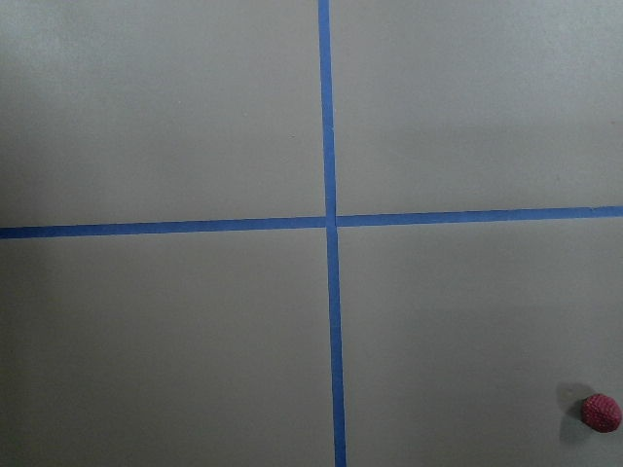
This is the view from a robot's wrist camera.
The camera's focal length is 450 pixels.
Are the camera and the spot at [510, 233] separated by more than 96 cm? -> no
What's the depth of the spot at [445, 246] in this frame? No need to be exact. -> 41 cm
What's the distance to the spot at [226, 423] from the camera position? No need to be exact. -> 40 cm
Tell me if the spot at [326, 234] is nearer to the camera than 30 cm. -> no
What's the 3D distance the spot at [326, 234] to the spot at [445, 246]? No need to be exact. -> 11 cm
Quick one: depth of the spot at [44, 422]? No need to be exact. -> 40 cm
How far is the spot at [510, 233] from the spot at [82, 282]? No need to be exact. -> 39 cm
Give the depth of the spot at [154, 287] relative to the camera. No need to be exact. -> 41 cm
